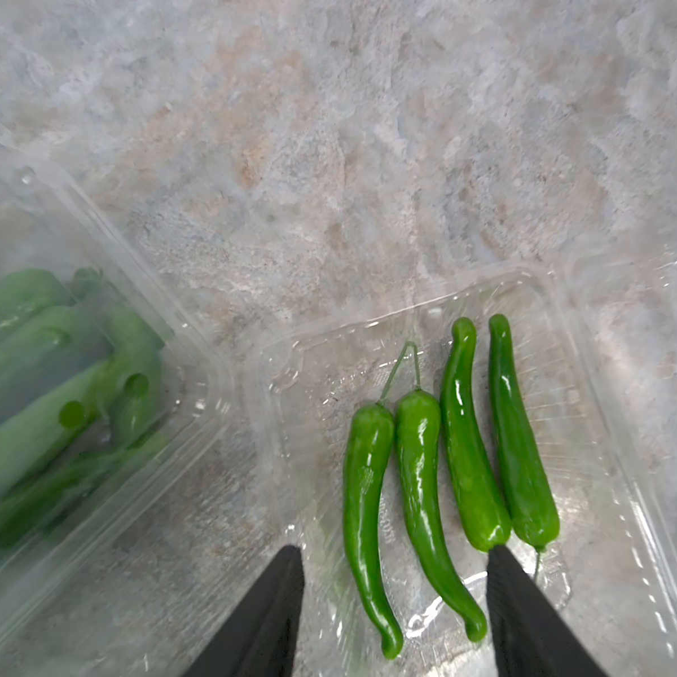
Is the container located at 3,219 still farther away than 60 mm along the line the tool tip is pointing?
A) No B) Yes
B
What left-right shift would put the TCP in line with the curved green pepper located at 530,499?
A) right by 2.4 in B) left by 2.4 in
A
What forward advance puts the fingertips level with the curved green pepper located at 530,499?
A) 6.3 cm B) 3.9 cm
A
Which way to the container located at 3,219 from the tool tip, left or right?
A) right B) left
B
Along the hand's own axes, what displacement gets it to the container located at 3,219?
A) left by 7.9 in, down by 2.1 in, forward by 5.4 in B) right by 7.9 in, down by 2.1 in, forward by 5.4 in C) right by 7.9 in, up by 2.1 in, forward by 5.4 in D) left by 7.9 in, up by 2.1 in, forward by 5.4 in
D
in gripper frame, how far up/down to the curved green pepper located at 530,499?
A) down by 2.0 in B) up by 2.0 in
A
